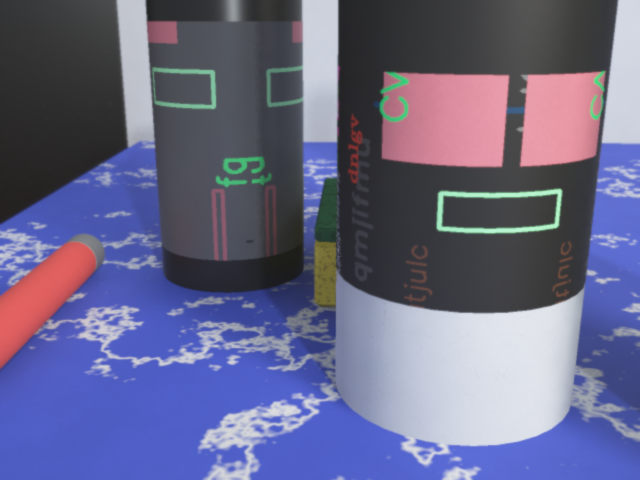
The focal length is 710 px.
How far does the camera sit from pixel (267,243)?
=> About 12.3 in.
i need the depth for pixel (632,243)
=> About 15.1 in.
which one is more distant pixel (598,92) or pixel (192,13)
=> Pixel (192,13).
